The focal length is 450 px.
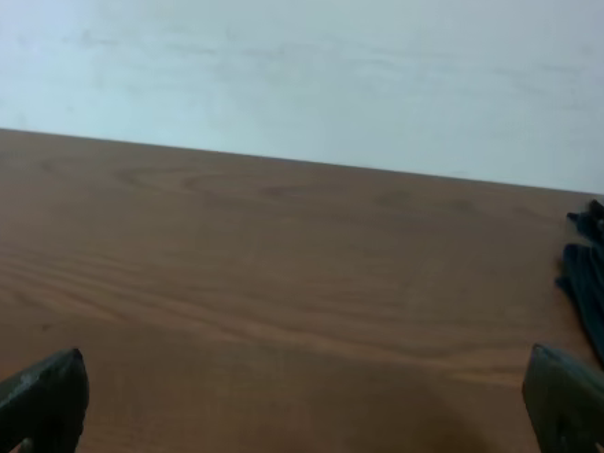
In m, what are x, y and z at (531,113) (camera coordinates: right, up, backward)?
(0.283, 0.140, -0.543)

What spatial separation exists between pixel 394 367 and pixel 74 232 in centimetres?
33.2

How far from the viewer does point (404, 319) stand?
0.36 m

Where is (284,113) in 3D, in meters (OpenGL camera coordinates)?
(-0.023, 0.151, -0.593)

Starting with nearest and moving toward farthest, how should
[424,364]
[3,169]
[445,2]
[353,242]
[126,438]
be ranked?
[126,438], [424,364], [353,242], [445,2], [3,169]

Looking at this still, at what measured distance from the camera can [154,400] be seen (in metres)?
0.28

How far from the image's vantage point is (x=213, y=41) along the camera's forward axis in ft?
1.85

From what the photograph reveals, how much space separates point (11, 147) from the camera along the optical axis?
621 millimetres

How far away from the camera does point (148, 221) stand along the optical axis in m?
0.47

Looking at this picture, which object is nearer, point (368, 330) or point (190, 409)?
point (190, 409)

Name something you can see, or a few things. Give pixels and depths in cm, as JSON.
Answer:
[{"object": "pale wall", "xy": [277, 58], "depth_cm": 56.0}]

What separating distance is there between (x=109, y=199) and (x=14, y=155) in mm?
200

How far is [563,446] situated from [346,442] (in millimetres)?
203

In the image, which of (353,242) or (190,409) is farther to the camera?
(353,242)

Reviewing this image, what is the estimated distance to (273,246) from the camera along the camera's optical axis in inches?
17.26

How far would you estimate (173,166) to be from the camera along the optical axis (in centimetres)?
58.7

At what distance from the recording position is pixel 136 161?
0.60 metres

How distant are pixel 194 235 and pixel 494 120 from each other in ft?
1.29
